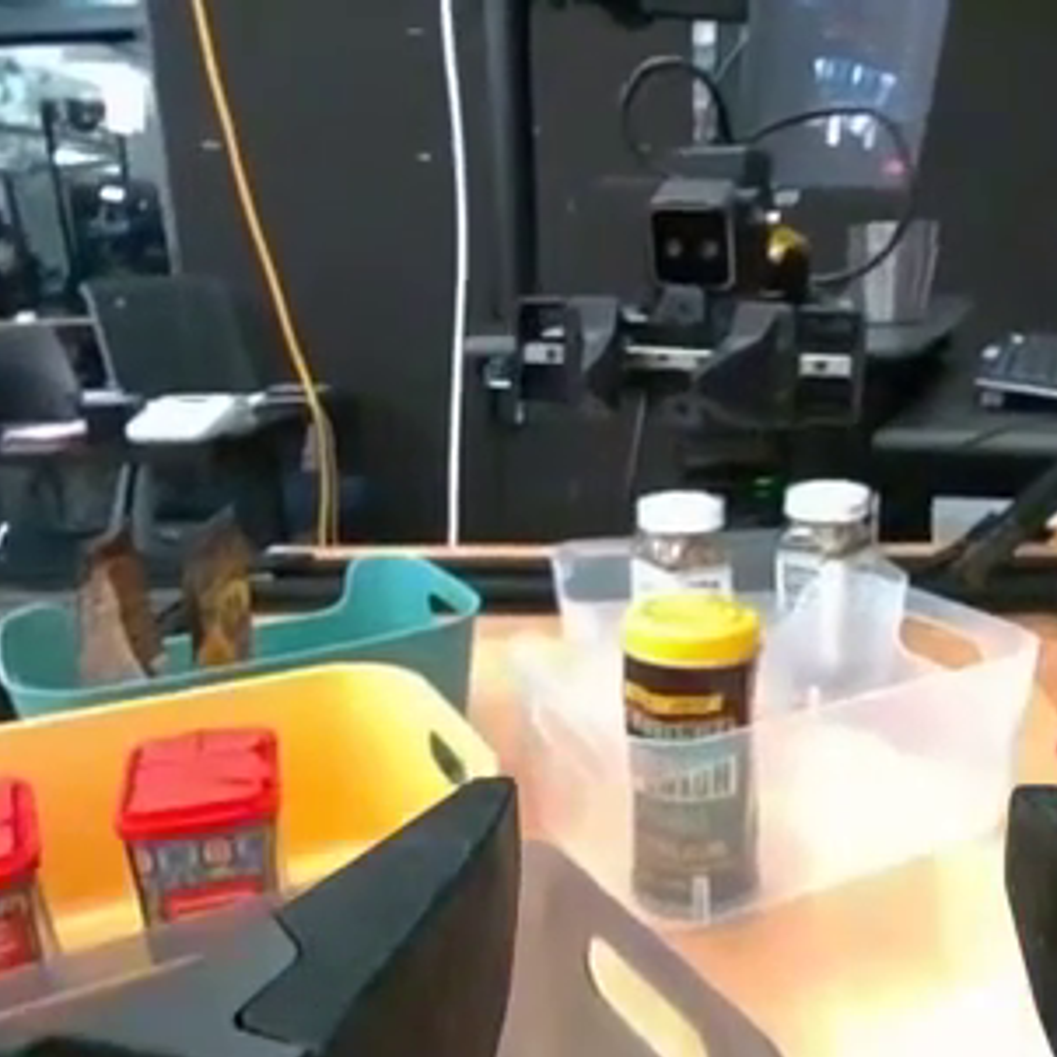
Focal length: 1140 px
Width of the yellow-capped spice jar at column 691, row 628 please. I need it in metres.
Just about 0.041 m.
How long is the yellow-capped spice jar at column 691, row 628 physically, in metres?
Somewhere around 0.119 m.
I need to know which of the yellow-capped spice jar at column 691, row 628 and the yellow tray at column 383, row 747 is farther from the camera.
The yellow tray lies farther out.
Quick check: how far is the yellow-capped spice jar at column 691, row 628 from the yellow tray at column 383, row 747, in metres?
Somewhere around 0.145 m.
